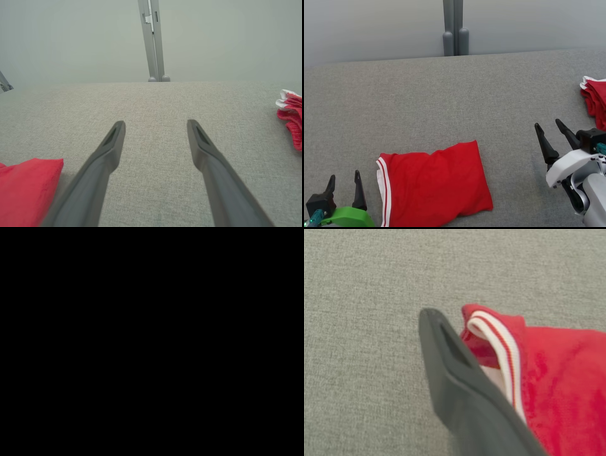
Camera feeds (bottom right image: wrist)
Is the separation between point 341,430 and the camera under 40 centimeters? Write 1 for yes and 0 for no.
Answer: 1
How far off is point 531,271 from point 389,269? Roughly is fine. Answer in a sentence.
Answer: The real-world distance between point 389,269 and point 531,271 is approximately 10 centimeters.
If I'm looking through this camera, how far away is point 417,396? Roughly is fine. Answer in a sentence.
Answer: In camera coordinates, point 417,396 has a depth of 18 centimeters.
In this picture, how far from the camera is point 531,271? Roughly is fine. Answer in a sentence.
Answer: Point 531,271 sits 27 centimeters from the camera.
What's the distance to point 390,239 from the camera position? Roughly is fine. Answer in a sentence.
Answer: Seen from the camera, point 390,239 lies at a depth of 26 centimeters.
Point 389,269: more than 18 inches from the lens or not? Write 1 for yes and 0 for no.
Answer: 0
